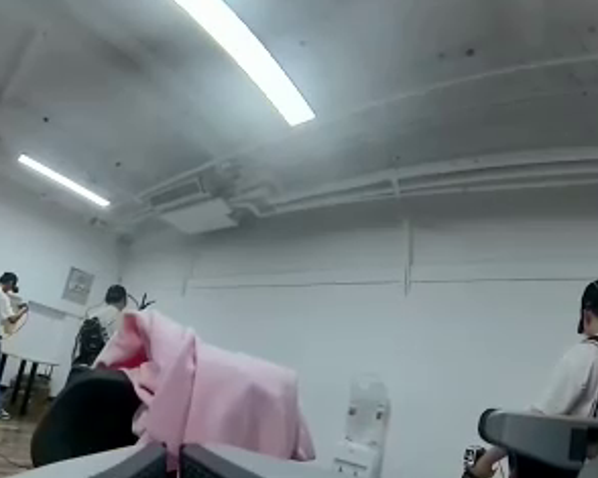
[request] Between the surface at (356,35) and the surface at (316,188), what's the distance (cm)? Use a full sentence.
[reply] The distance separating the surface at (356,35) and the surface at (316,188) is roughly 132.7 cm.
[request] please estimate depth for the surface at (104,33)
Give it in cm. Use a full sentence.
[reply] The camera sees the surface at (104,33) at a depth of 209.9 cm.
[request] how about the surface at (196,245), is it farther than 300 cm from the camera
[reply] yes
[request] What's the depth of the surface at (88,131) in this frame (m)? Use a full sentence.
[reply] In this image, the depth of the surface at (88,131) is roughly 3.102 m.
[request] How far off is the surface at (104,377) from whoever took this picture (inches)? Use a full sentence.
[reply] Looking through the camera, the surface at (104,377) is about 9.2 in away.
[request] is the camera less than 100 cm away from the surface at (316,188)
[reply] no
